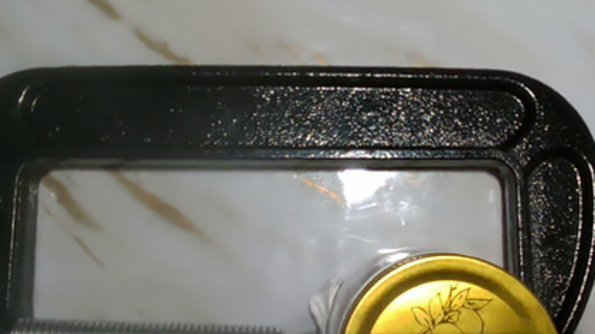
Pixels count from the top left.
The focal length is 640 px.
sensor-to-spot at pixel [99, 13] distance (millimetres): 322
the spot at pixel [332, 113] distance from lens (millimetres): 297
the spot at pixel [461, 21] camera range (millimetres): 312
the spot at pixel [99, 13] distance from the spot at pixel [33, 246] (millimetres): 116
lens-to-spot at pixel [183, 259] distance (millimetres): 302
